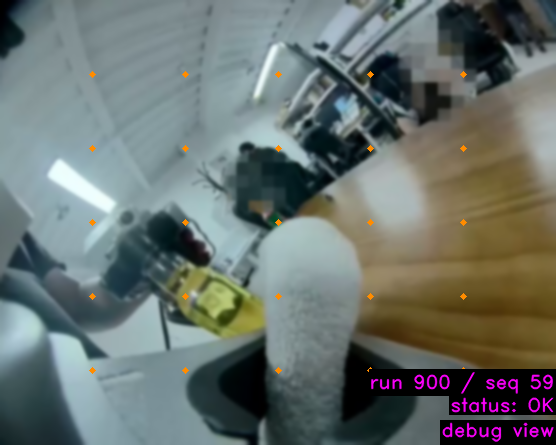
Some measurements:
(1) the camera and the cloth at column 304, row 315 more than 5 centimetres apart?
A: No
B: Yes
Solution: B
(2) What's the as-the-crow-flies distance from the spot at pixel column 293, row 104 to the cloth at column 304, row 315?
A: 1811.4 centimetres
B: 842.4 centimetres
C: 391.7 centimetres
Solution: C
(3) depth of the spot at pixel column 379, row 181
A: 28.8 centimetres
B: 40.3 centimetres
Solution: A
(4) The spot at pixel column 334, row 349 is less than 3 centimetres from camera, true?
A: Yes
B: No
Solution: B
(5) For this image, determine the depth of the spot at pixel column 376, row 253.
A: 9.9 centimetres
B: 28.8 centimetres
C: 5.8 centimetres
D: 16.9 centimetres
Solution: D
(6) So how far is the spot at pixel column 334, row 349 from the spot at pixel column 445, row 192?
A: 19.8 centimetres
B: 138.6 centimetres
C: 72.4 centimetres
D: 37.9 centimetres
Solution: A
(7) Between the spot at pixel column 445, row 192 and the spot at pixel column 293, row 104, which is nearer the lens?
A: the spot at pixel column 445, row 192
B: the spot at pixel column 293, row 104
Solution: A
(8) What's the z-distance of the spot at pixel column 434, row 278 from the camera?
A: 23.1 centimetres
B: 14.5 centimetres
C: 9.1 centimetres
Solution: C
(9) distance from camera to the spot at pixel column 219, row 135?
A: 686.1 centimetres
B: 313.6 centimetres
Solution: B
